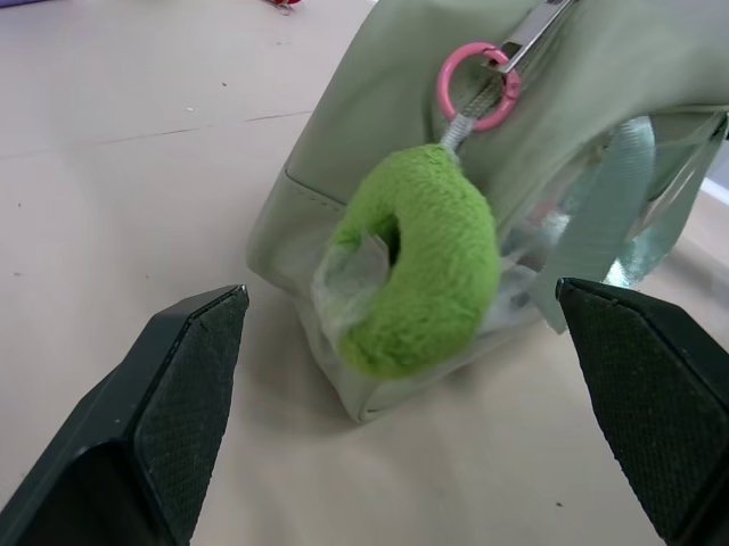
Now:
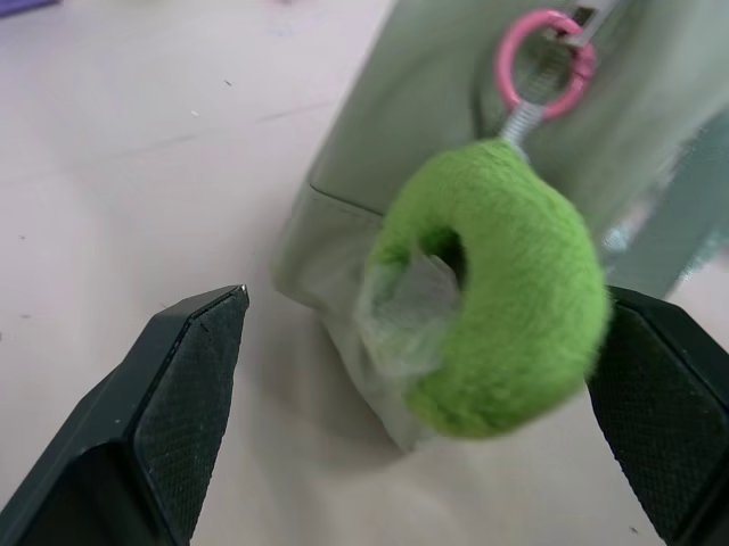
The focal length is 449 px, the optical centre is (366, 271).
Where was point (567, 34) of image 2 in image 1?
[497, 63]
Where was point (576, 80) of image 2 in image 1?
[504, 100]
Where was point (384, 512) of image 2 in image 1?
[333, 472]
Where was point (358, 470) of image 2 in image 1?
[313, 435]
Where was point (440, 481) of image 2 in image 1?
[386, 451]
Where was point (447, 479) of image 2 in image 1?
[393, 449]
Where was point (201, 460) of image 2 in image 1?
on the gripper
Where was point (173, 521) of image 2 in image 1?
on the gripper
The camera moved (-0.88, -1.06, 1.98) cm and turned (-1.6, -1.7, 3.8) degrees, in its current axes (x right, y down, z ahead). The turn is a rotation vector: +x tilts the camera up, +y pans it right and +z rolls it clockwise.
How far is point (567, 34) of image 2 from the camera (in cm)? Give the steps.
Same point in image 1: (497, 63)
Lens distortion: small
Without the rotation = (497, 63) rotated by (1.6, 1.7, -3.8) degrees = (499, 37)
Shift in x = 499 - 567 = -68 px
Pixels from centre = 499 - 366 = 133 px
Depth = (focal length * move right - pixels from centre * move ahead) / shift = (449 * (-0.88) - 133 * 1.98) / (-68) = (-395.12 - 263.34) / (-68) = -658.46 / (-68) = 9.7 cm
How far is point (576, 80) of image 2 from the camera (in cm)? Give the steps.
Same point in image 1: (504, 100)
Lens distortion: small
Without the rotation = (504, 100) rotated by (1.6, 1.7, -3.8) degrees = (508, 74)
Shift in x = 508 - 576 = -68 px
Pixels from centre = 508 - 366 = 142 px
Depth = (focal length * move right - pixels from centre * move ahead) / shift = (449 * (-0.88) - 142 * 1.98) / (-68) = (-395.12 - 281.16) / (-68) = -676.28 / (-68) = 9.9 cm
